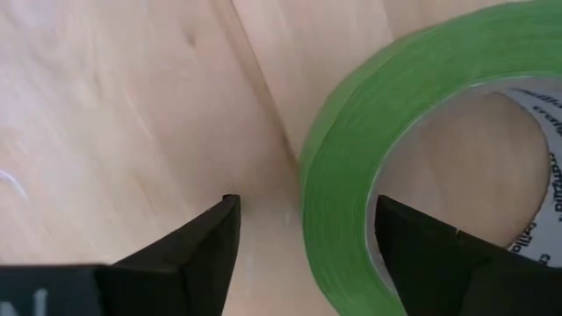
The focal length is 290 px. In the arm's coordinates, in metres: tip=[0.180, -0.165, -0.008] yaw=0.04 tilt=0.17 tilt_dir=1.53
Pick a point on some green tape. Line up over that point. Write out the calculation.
Green tape: pixel (496, 44)
Where the gripper would land: (309, 210)
Error right in the image: about 0.050 m
Error up in the image: about 0.056 m
Image right, in the arm's axes = (cos(yaw), sin(yaw)) = (cos(0.04), sin(0.04)) = (0.999, 0.040)
Image up, in the arm's axes = (-sin(yaw), cos(yaw)) = (-0.040, 0.999)
Move = error right * image right + error up * image up = 0.050 * (0.999, 0.040) + 0.056 * (-0.040, 0.999) = (0.048, 0.058) m
New position = tip + move = (0.180, -0.165) + (0.048, 0.058) = (0.228, -0.107) m
Distance to move = sqrt(0.048^2 + 0.058^2) = 0.075 m
Lined up before moving (within 0.02 m)? 0.075 >= 0.02, so no
